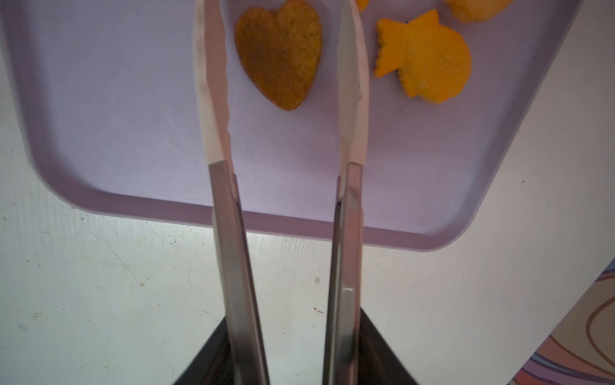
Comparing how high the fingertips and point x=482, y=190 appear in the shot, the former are lower.
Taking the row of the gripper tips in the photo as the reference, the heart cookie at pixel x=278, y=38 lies above it.
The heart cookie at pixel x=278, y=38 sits 13.7 cm from the gripper's fingertips.
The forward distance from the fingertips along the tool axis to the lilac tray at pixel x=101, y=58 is 7.9 cm.
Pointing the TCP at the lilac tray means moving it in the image up.
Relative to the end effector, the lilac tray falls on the left.
